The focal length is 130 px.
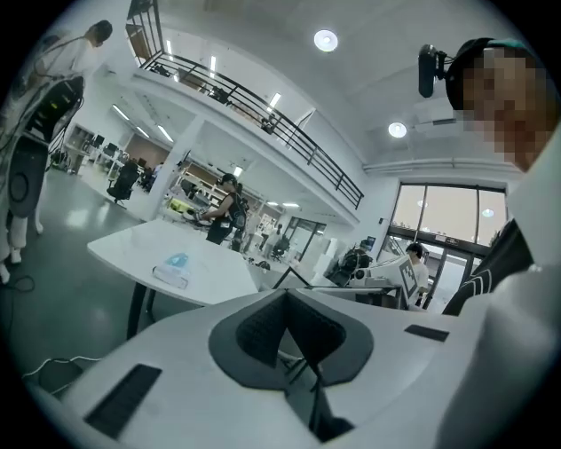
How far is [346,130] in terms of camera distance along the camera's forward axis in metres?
3.681

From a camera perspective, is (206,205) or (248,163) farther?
(248,163)

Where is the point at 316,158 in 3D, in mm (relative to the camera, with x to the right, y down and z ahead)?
(1015, -1884, 3513)

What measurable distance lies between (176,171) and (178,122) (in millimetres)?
2320

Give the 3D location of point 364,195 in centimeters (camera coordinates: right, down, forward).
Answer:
(312.9, -108.1, 446.7)

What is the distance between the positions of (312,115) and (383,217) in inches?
152.45

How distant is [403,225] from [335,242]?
224.4 centimetres

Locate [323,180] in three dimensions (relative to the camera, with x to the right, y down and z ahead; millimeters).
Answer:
(1142, -1173, 3379)

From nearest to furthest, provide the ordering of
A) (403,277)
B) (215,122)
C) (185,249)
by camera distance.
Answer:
1. (403,277)
2. (185,249)
3. (215,122)

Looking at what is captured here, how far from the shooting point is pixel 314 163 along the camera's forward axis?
351.1 cm

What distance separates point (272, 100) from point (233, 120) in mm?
3160

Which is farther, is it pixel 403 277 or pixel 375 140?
pixel 375 140

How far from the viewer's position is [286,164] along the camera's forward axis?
2976 millimetres

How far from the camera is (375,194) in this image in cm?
412.4

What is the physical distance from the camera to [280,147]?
2.760 m

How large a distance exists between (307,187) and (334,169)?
4.022 ft

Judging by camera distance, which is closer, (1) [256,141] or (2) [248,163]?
(1) [256,141]

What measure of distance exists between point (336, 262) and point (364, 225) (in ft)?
5.098

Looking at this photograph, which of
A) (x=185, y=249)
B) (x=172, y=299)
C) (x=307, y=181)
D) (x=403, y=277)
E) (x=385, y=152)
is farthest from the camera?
(x=385, y=152)

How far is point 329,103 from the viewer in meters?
3.102

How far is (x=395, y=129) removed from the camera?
96.45 inches

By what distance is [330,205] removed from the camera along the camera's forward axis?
12.284ft

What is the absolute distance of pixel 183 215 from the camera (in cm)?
238.5
